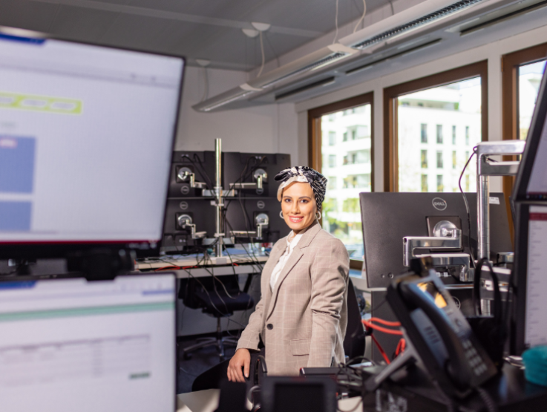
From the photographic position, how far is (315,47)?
4957 mm

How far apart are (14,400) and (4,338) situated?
8cm

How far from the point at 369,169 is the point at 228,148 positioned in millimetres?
1917

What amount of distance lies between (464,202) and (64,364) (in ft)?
4.71

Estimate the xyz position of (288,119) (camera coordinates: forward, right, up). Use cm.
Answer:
(621, 20, 117)

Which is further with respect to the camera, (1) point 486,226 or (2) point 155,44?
(2) point 155,44

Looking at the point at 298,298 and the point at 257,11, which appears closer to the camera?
the point at 298,298

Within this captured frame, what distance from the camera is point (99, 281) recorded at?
61 cm

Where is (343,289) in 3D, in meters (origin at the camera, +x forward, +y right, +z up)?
(1.70, 0.26, -0.31)

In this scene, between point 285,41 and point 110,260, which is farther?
point 285,41

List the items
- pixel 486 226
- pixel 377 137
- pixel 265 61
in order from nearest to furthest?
1. pixel 486 226
2. pixel 377 137
3. pixel 265 61

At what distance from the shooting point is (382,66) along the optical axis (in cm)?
451

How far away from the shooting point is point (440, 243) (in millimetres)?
1438

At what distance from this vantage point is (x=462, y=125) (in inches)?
158

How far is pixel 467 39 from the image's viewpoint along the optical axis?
372 centimetres

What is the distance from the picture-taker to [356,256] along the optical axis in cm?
501

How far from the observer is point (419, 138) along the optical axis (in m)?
4.51

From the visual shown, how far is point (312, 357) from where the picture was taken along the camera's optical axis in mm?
1584

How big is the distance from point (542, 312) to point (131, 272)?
0.75 metres

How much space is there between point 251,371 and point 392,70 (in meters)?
3.64

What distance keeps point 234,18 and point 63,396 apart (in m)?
4.16

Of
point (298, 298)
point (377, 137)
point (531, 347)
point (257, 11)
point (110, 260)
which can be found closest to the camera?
point (110, 260)

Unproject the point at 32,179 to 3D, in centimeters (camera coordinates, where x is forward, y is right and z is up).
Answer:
(58, -30, 3)
